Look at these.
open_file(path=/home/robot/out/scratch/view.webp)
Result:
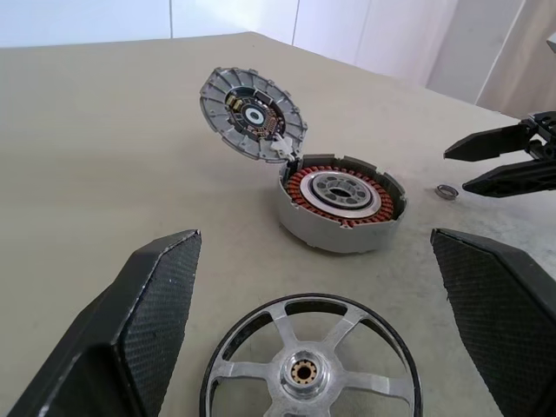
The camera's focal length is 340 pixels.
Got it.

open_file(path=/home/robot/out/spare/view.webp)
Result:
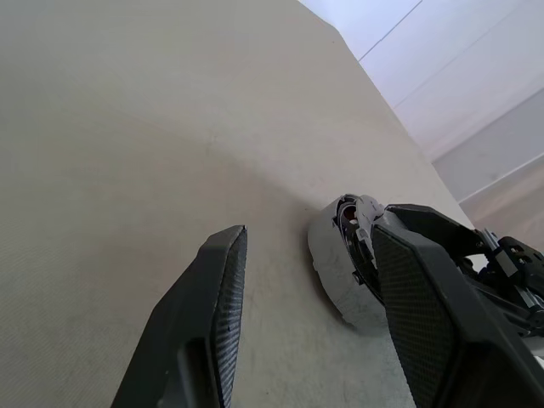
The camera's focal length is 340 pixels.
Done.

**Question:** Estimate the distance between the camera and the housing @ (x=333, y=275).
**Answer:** 7.3 inches

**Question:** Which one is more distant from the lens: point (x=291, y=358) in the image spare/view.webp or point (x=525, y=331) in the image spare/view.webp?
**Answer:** Point (x=525, y=331) in the image spare/view.webp

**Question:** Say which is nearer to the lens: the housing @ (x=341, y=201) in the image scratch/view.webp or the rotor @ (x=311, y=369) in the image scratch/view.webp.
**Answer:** The rotor

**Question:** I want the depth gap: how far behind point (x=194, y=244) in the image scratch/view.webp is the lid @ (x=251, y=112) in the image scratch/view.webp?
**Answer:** 7.0 inches

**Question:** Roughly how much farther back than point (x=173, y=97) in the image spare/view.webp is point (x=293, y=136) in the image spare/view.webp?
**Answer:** 3.3 inches

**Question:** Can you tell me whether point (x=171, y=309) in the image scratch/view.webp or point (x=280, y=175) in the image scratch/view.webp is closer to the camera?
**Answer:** Point (x=171, y=309) in the image scratch/view.webp

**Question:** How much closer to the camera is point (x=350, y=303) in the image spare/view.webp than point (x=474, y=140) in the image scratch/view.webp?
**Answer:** 5.6 inches

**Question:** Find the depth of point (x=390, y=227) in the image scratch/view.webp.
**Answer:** 8.9 inches

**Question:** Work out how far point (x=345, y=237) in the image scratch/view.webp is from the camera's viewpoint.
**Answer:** 8.6 inches

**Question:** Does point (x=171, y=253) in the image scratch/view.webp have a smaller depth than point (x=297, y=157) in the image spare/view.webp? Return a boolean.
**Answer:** True

